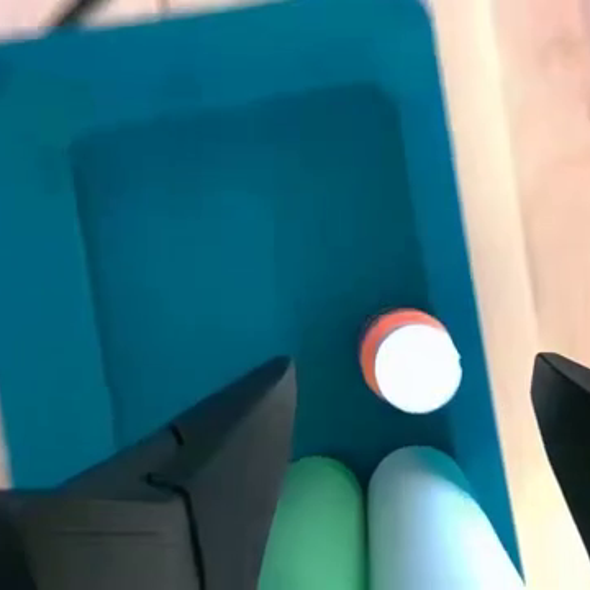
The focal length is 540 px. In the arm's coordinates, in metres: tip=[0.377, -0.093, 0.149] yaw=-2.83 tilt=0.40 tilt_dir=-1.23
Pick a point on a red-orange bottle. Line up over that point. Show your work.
Red-orange bottle: pixel (412, 364)
Going straight down, the gripper lands at: (413, 358)
Error right in the image ≈ 0.000 m
Error up in the image ≈ -0.002 m
Image right, in the arm's axes = (cos(yaw), sin(yaw)) = (cos(-2.83), sin(-2.83)) = (-0.952, -0.307)
Image up, in the arm's axes = (-sin(yaw), cos(yaw)) = (0.307, -0.952)
Move = error right × image right + error up × image up = 0.000 × (-0.952, -0.307) + (-0.002) × (0.307, -0.952) = (-0.001, 0.002) m
Goal = tip + move = (0.377, -0.093) + (-0.001, 0.002) = (0.376, -0.091) m
Length of the move = √((-0.001)² + 0.002²) = 0.002 m
Lined up before the move (within 0.02 m)? 0.002 < 0.02, so yes
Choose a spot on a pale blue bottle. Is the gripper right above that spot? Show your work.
Pale blue bottle: pixel (426, 523)
Going straight down, the gripper lands at: (413, 358)
Error right in the image ≈ 0.006 m
Error up in the image ≈ -0.054 m
Image right, in the arm's axes = (cos(yaw), sin(yaw)) = (cos(-2.83), sin(-2.83)) = (-0.952, -0.307)
Image up, in the arm's axes = (-sin(yaw), cos(yaw)) = (0.307, -0.952)
Move = error right × image right + error up × image up = 0.006 × (-0.952, -0.307) + (-0.054) × (0.307, -0.952) = (-0.022, 0.050) m
Goal = tip + move = (0.377, -0.093) + (-0.022, 0.050) = (0.355, -0.043) m
Length of the move = √((-0.022)² + 0.050²) = 0.055 m
Lined up (within 0.02 m)? 0.055 ≥ 0.02, so no
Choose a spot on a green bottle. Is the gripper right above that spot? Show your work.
Green bottle: pixel (322, 523)
Going straight down, the gripper lands at: (413, 358)
Error right in the image ≈ -0.031 m
Error up in the image ≈ -0.060 m
Image right, in the arm's axes = (cos(yaw), sin(yaw)) = (cos(-2.83), sin(-2.83)) = (-0.952, -0.307)
Image up, in the arm's axes = (-sin(yaw), cos(yaw)) = (0.307, -0.952)
Move = error right × image right + error up × image up = -0.031 × (-0.952, -0.307) + (-0.060) × (0.307, -0.952) = (0.011, 0.067) m
Goal = tip + move = (0.377, -0.093) + (0.011, 0.067) = (0.388, -0.026) m
Length of the move = √(0.011² + 0.067²) = 0.068 m
Lined up (within 0.02 m)? 0.068 ≥ 0.02, so no
